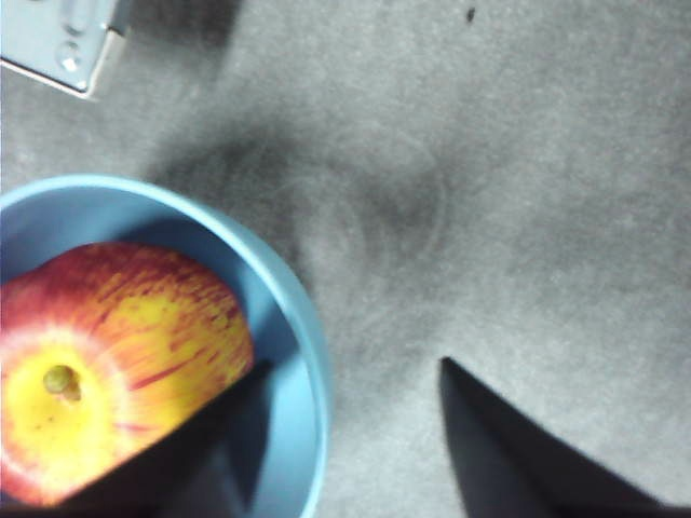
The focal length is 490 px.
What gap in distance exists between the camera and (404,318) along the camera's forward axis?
6.55 inches

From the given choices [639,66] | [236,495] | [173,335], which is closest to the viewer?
[236,495]

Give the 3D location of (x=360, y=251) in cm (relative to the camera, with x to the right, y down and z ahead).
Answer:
(0.2, -0.2, 16.6)

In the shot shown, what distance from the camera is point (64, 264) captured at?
4.92 inches

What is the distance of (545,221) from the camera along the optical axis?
15.4 cm

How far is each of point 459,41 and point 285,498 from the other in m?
0.144

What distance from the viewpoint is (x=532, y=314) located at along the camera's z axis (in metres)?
0.158

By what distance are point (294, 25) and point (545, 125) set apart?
0.087 metres

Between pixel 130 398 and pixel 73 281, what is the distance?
0.106ft

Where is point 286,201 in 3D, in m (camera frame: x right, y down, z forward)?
(-0.023, -0.020, 0.169)

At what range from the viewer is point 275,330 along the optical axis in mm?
169

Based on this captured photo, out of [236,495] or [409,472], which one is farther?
[409,472]

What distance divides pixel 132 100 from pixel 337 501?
16.3 cm

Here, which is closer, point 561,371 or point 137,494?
point 137,494

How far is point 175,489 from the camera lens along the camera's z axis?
0.070 meters

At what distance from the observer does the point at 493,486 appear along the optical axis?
84 mm

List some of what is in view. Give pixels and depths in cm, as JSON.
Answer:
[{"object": "bowl", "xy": [293, 325], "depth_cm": 11.1}, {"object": "apple", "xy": [113, 372], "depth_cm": 11.5}]

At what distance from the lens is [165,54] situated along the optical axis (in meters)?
0.171
